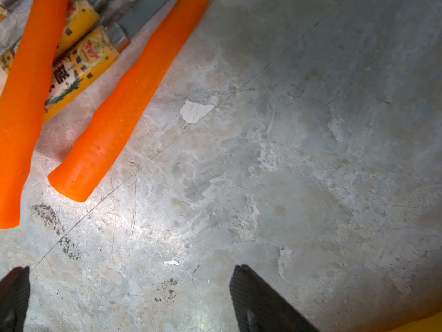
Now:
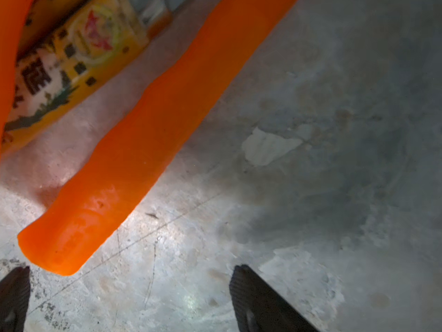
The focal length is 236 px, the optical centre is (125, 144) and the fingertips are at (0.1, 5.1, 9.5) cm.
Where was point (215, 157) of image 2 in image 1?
[166, 119]
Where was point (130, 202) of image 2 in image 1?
[116, 147]
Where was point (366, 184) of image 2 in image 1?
[255, 130]
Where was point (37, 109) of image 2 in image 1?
[61, 92]
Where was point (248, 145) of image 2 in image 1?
[184, 111]
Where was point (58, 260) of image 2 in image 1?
[74, 188]
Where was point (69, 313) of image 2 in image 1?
[80, 244]
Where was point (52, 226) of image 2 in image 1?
[69, 165]
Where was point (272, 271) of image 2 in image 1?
[211, 196]
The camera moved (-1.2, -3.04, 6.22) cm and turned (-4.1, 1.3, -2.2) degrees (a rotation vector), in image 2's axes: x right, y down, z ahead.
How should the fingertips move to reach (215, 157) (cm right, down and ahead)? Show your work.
Match in image 1: (166, 119)
Lens distortion: small
Without the rotation = (166, 119) rotated by (4.1, -1.3, 2.2) degrees = (162, 103)
Disparity in y = 103 - 157 = -54 px
Pixels from centre = 103 - 144 = -41 px
Depth = (focal length * move down - pixels from centre * move ahead) / disparity = (236 * (-3.04) - (-41) * 6.22) / (-54) = (-717.44 - (-255.02)) / (-54) = -462.42 / (-54) = 8.6 cm
Right of the camera = (x - centre x) * depth / focal length = (215 - 125) * 8.6 / 236 = 3.3 cm
Down from the camera = (y - centre y) * depth / focal length = (157 - 144) * 8.6 / 236 = 0.5 cm
From the fingertips = (right, down, depth) - fingertips = (3.3, 0.5, 8.6) - (0.1, 5.1, 9.5) = (3.2, -4.6, -0.9) cm
Between the fingers? no
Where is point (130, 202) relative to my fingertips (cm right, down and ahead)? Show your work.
Match in image 1: (116, 147)
Lens distortion: small
Without the rotation = (116, 147) rotated by (4.1, -1.3, 2.2) degrees = (111, 130)
Disparity in y = 130 - 202 = -72 px
Pixels from centre = 130 - 144 = -14 px
Depth = (focal length * move down - pixels from centre * move ahead) / disparity = (236 * (-3.04) - (-14) * 6.22) / (-72) = (-717.44 - (-87.08)) / (-72) = -630.36 / (-72) = 8.8 cm
Right of the camera ~ 0.2 cm
Down from the camera ~ 2.0 cm
From the fingertips = (right, down, depth) - fingertips = (0.2, 2.0, 8.8) - (0.1, 5.1, 9.5) = (0.1, -3.1, -0.7) cm
Between the fingers? no
